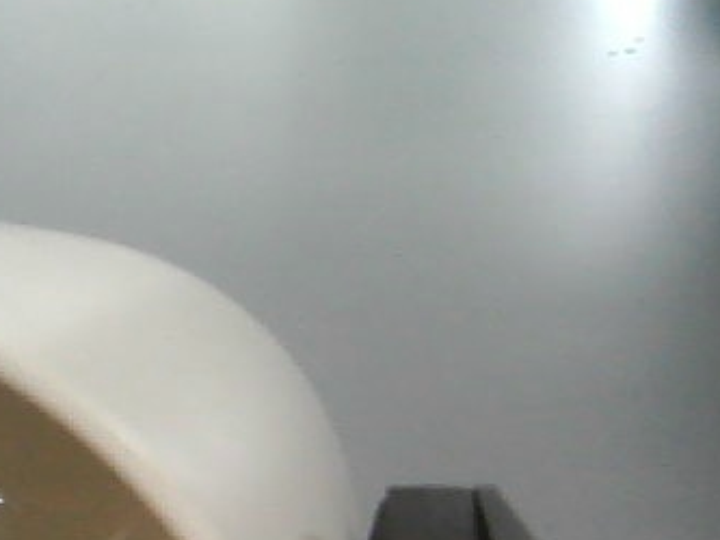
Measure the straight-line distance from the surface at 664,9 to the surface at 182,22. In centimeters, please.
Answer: 97.2 cm.
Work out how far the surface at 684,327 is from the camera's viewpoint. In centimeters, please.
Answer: 148.1 cm.
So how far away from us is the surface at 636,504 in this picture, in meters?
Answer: 1.266 m.
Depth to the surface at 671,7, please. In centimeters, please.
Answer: 213.9 cm.
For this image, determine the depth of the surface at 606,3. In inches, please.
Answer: 85.3 in.
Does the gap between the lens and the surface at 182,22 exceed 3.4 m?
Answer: No.
